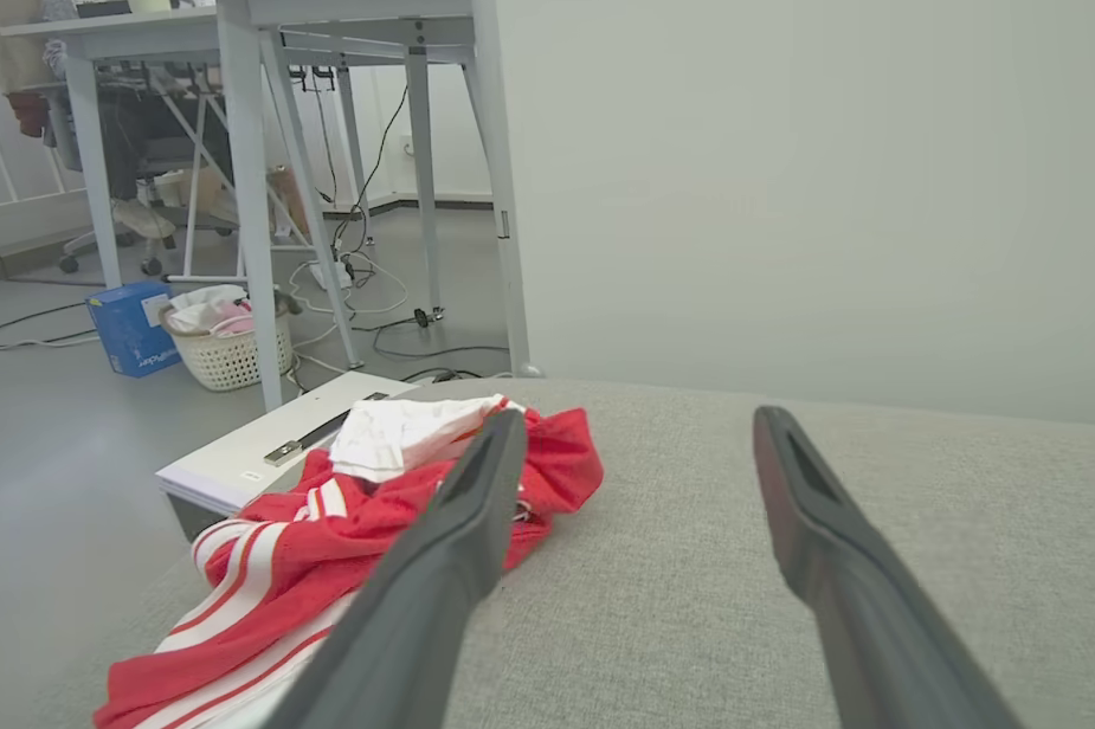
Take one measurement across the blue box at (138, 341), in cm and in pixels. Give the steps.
Physical span ≈ 21.6 cm
Endpoints: (124, 285), (146, 374)
Apparent span = √((146 - 124)² + (374 - 285)²) = 92 px
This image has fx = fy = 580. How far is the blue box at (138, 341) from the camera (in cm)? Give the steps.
Distance = focal length · physical span / apparent span = 580 · 21.6 / 92 = 136.2 cm
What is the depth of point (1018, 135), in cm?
52.5
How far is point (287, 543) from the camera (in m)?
0.24
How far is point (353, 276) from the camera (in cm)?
199.0
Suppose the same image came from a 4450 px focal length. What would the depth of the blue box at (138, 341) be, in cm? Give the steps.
Distance = focal length · physical span / apparent span = 4450 · 21.6 / 92 = 1044.8 cm
